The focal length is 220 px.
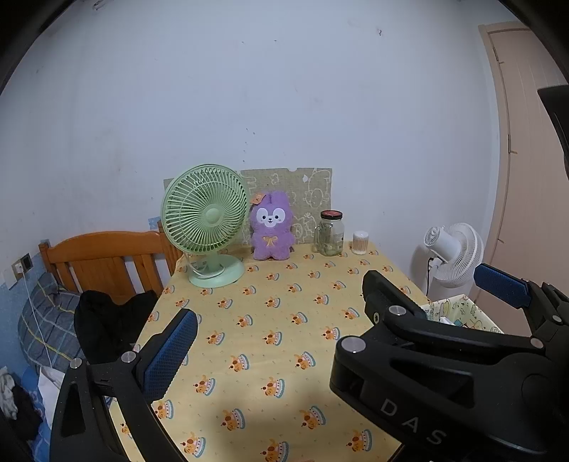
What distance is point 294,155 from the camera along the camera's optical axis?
69.3 centimetres

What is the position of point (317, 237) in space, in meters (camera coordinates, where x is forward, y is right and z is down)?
(0.745, 0.105, -0.036)

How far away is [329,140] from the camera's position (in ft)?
2.237

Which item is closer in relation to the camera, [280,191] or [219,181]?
[219,181]

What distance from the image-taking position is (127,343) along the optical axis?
608 mm

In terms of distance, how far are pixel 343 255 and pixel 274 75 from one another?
0.668 metres

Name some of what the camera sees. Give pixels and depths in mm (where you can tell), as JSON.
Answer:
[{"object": "purple plush bunny", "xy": [271, 226], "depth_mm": 681}, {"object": "cotton-swab tub", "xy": [360, 242], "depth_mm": 722}, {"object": "glass jar", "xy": [330, 233]}, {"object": "green desk fan", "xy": [206, 224], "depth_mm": 460}]

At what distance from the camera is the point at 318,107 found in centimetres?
62.9

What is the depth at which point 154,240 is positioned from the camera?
0.711 metres

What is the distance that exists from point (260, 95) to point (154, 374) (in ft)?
2.504

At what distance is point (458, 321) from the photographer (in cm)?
33.3

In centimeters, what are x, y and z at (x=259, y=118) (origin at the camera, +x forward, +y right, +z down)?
(62.5, -8.8, -42.6)

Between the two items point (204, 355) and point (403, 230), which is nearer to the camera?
point (204, 355)

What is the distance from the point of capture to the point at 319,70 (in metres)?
0.565

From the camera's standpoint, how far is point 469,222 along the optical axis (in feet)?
2.937

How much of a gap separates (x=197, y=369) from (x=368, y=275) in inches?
14.26

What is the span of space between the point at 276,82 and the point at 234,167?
1.093ft

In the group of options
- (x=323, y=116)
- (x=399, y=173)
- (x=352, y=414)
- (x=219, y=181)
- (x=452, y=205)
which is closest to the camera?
(x=352, y=414)
